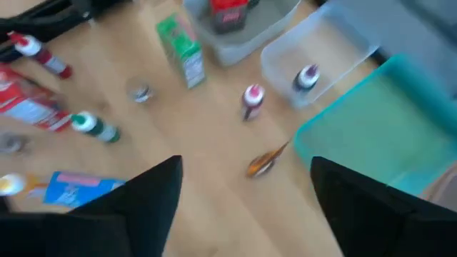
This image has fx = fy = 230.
**Question:** Estimate how far from the lens the red-capped bottle seen at 251,101 is.
**Answer:** 14 in.

**Question:** Give the depth of the orange taco-mix packet seen at 266,162 relative to the camera.
**Answer:** 15 in.

**Question:** how far between point 436,190 and the red-capped bottle seen at 251,101
**Answer:** 15 in.

**Question:** how about point 178,29, is it farther than 20 in from the camera
**Answer:** No.

**Question:** Give me the range from the camera to point 190,87.
**Answer:** 18 in.

**Question:** Find the distance between the orange taco-mix packet seen at 266,162 and point 20,138.
**Answer:** 17 in.

**Question:** How far apart are point 48,210 and point 434,200 in real space, point to point?
**Answer:** 27 in.

**Question:** Estimate how far from the lens point 48,210 is.
**Answer:** 16 in.

